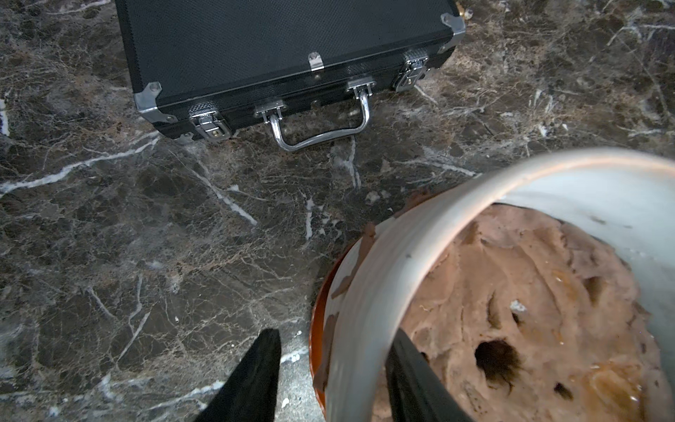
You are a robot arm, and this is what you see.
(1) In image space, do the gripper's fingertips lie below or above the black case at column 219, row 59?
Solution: Below.
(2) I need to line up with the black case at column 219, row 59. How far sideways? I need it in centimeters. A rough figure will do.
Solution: Left by 9 centimeters.
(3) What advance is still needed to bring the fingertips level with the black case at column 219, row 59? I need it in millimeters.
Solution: 166 millimeters.
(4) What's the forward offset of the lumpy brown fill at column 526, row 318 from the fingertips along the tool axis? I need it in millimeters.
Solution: 28 millimeters.
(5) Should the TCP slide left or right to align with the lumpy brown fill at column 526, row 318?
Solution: Right.
